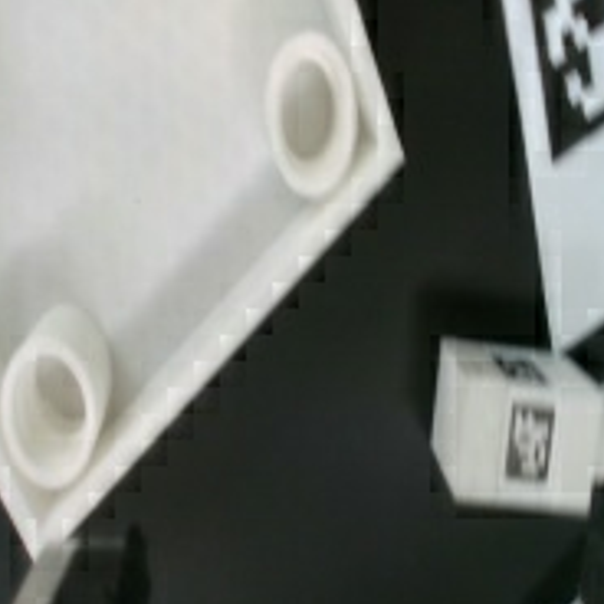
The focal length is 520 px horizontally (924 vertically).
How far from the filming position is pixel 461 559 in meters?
0.255

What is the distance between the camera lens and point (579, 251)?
0.787ft

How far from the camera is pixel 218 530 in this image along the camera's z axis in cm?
23.8

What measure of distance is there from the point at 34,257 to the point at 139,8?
6.9cm

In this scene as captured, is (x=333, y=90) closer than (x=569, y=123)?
Yes

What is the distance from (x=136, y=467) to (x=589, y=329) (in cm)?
21.5

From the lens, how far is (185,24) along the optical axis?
206mm

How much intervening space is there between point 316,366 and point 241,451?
0.132 feet

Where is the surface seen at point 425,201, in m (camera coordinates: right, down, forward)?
(0.055, -0.025, 0.229)

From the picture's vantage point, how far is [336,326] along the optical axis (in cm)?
23.2

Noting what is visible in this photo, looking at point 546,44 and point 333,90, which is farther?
point 546,44

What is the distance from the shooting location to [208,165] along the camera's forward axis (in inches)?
8.40

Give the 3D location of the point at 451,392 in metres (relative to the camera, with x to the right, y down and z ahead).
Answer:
(0.066, 0.023, 0.226)

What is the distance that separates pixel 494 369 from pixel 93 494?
164mm

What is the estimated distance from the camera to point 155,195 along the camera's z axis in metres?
0.213

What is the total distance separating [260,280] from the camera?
0.202 metres

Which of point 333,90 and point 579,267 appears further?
point 579,267

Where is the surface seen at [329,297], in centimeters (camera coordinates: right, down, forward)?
(1.2, -0.1, 22.9)

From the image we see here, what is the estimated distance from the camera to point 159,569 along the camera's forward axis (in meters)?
0.237

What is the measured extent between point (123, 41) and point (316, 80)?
0.075 m
